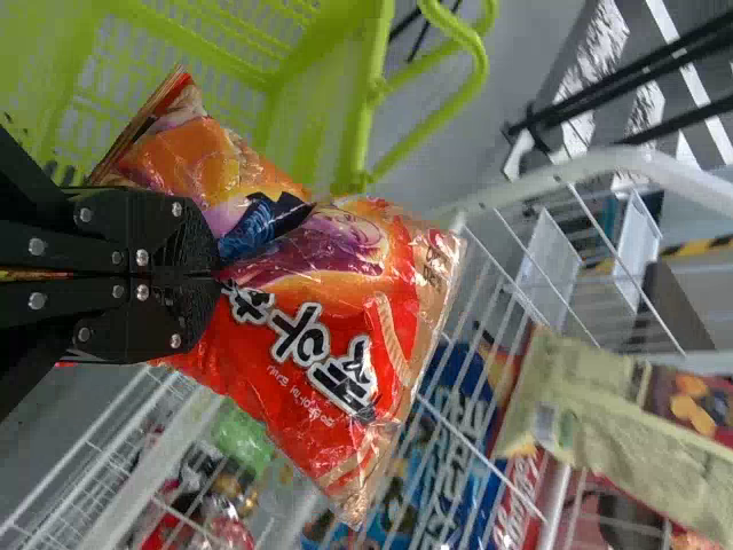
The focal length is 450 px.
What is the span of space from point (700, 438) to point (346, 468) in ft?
0.989

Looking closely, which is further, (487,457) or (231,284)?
(487,457)

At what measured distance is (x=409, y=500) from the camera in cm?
42.4

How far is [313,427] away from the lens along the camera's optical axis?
0.189 meters

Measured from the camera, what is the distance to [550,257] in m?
2.154

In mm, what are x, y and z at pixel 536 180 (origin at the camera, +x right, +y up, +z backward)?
(136, 76, -371)

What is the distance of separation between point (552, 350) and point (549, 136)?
2.370 metres

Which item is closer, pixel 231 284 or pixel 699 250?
pixel 231 284

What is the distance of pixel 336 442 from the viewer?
191mm

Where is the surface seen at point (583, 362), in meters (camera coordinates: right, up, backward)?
(0.190, -0.081, -0.403)

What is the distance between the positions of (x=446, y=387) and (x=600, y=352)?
5.84 inches

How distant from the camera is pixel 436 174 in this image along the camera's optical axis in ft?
6.428

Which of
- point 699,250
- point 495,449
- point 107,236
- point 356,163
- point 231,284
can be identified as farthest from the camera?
point 699,250

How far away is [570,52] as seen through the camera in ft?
9.163

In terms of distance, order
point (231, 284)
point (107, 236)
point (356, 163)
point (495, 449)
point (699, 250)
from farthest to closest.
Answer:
1. point (699, 250)
2. point (495, 449)
3. point (356, 163)
4. point (231, 284)
5. point (107, 236)

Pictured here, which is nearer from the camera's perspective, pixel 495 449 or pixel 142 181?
pixel 142 181

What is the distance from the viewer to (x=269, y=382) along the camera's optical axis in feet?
0.618

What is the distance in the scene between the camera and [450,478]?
42.1 cm

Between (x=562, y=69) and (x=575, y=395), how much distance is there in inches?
112.59

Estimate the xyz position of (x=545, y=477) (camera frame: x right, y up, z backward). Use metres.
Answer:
(0.174, -0.206, -0.449)

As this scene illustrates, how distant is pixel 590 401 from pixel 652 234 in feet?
6.082

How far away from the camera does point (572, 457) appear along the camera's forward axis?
37.0 centimetres

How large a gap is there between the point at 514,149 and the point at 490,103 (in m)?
0.259
